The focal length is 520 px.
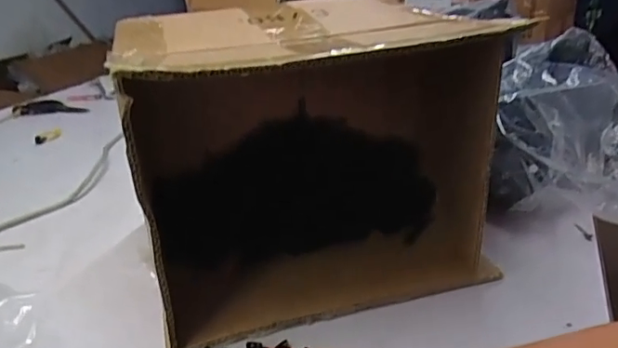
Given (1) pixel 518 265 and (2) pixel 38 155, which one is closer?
(1) pixel 518 265

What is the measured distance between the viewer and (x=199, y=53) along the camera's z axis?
47.9 cm

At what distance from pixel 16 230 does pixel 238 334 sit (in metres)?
0.390

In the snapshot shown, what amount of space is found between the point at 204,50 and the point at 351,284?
260 millimetres

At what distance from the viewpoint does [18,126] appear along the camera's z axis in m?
1.074

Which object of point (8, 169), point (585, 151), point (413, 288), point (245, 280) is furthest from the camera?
point (8, 169)

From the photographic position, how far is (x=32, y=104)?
4.002 feet

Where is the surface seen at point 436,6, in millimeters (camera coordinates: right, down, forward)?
(295, -383, 1234)

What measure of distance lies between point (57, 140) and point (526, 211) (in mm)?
845

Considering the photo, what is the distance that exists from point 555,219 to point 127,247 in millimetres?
523

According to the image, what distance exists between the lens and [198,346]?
0.455m

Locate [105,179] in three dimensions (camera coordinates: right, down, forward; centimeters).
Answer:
(-30.7, 1.0, 80.4)

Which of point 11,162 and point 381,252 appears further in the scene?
point 11,162

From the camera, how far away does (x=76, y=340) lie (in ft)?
1.615

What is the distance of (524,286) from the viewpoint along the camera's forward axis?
0.578 m

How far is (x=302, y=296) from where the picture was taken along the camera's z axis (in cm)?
50.8

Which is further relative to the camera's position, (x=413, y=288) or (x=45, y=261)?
(x=45, y=261)

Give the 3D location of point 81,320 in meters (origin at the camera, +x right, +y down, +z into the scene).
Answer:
(-0.227, 0.147, 0.521)

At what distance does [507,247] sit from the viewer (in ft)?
1.943

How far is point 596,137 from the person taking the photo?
0.708m

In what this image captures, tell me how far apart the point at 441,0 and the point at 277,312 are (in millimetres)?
983

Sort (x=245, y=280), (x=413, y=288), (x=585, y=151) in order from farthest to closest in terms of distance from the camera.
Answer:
1. (x=585, y=151)
2. (x=245, y=280)
3. (x=413, y=288)

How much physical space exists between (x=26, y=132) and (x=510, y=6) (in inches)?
35.31
